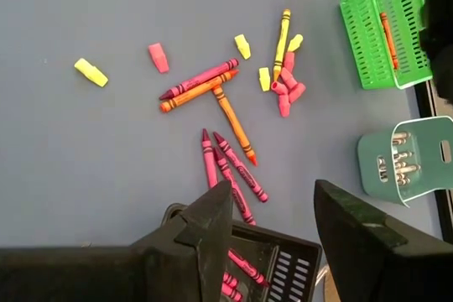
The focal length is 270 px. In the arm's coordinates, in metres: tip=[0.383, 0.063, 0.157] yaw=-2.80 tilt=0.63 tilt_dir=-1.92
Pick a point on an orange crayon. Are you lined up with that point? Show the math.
Orange crayon: at (205, 87)
Spot straight below the gripper: (185, 187)
Error right in the picture ≈ 0.014 m
Error up in the picture ≈ 0.097 m
Picture right, in the arm's axes = (cos(yaw), sin(yaw)) = (cos(-2.80), sin(-2.80)) = (-0.942, -0.335)
Picture up, in the arm's axes = (-sin(yaw), cos(yaw)) = (0.335, -0.942)
Move = error right * picture right + error up * picture up = 0.014 * (-0.942, -0.335) + 0.097 * (0.335, -0.942) = (0.019, -0.096) m
Goal = tip + move = (0.383, 0.063) + (0.019, -0.096) = (0.402, -0.033) m
Distance to move = sqrt(0.019^2 + (-0.096)^2) = 0.098 m
Lined up (within 0.02 m)? 0.098 >= 0.02, so no
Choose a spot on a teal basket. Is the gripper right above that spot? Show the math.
Teal basket: at (434, 137)
Spot straight below the gripper: (185, 187)
Error right in the picture ≈ 0.365 m
Error up in the picture ≈ 0.072 m
Picture right, in the arm's axes = (cos(yaw), sin(yaw)) = (cos(-2.80), sin(-2.80)) = (-0.942, -0.335)
Picture up, in the arm's axes = (-sin(yaw), cos(yaw)) = (0.335, -0.942)
Move = error right * picture right + error up * picture up = 0.365 * (-0.942, -0.335) + 0.072 * (0.335, -0.942) = (-0.320, -0.190) m
Goal = tip + move = (0.383, 0.063) + (-0.320, -0.190) = (0.063, -0.127) m
Distance to move = sqrt((-0.320)^2 + (-0.190)^2) = 0.372 m
Lined up (within 0.02 m)? 0.372 >= 0.02, so no
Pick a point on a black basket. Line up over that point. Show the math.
Black basket: at (285, 256)
Spot straight below the gripper: (185, 187)
Error right in the picture ≈ 0.100 m
Error up in the picture ≈ -0.069 m
Picture right, in the arm's axes = (cos(yaw), sin(yaw)) = (cos(-2.80), sin(-2.80)) = (-0.942, -0.335)
Picture up, in the arm's axes = (-sin(yaw), cos(yaw)) = (0.335, -0.942)
Move = error right * picture right + error up * picture up = 0.100 * (-0.942, -0.335) + (-0.069) * (0.335, -0.942) = (-0.117, 0.031) m
Goal = tip + move = (0.383, 0.063) + (-0.117, 0.031) = (0.266, 0.094) m
Distance to move = sqrt((-0.117)^2 + 0.031^2) = 0.121 m
Already lined up (within 0.02 m)? 0.121 >= 0.02, so no
